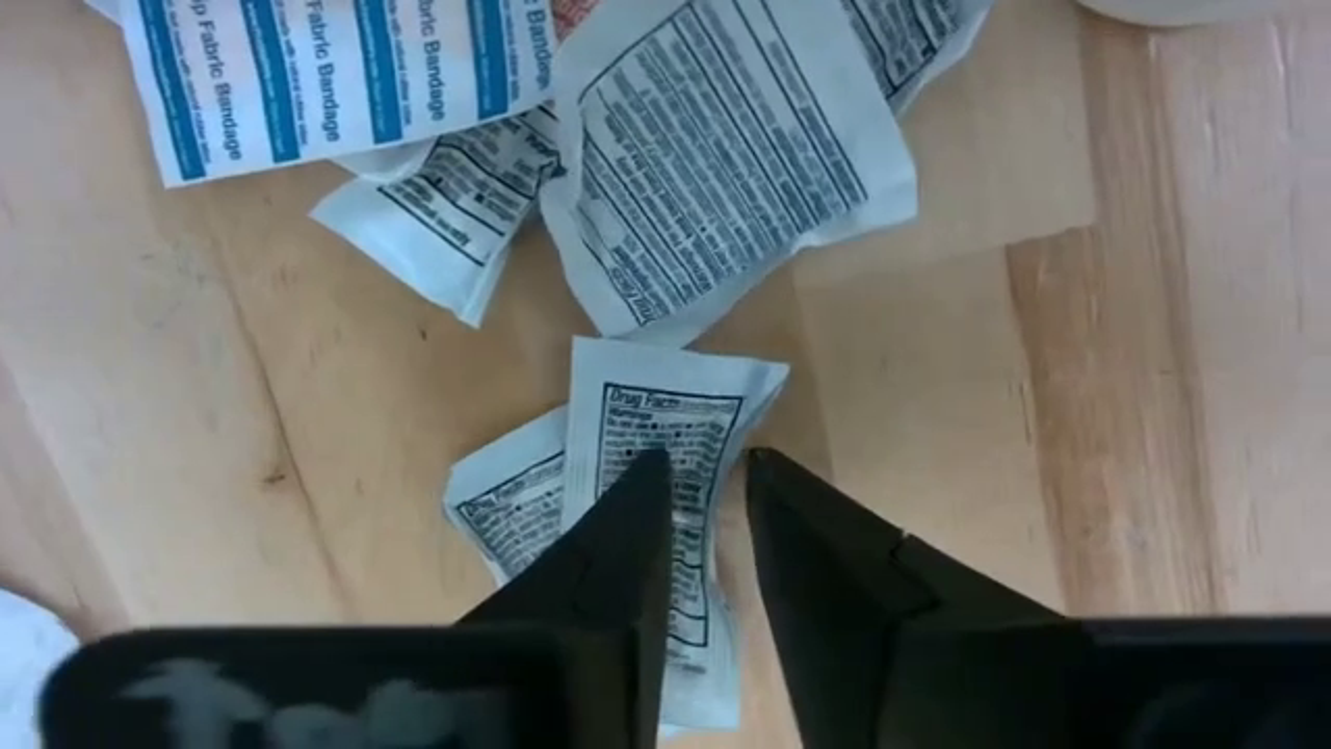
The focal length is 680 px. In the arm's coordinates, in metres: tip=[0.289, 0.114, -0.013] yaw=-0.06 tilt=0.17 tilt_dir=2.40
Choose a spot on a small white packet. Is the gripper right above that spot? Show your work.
Small white packet: pixel (693, 433)
Where the gripper would land: (728, 486)
Gap right in the picture ≈ -0.006 m
Gap up in the picture ≈ 0.010 m
Picture right, in the arm's axes = (cos(yaw), sin(yaw)) = (cos(-0.06), sin(-0.06)) = (0.998, -0.060)
Picture up, in the arm's axes = (-sin(yaw), cos(yaw)) = (0.060, 0.998)
Move = gap right · picture right + gap up · picture up = -0.006 · (0.998, -0.060) + 0.010 · (0.060, 0.998) = (-0.005, 0.010) m
Goal = tip + move = (0.289, 0.114) + (-0.005, 0.010) = (0.284, 0.124) m
Distance to move = √((-0.005)² + 0.010²) = 0.011 m
Lined up (within 0.02 m)? 0.011 < 0.02, so yes
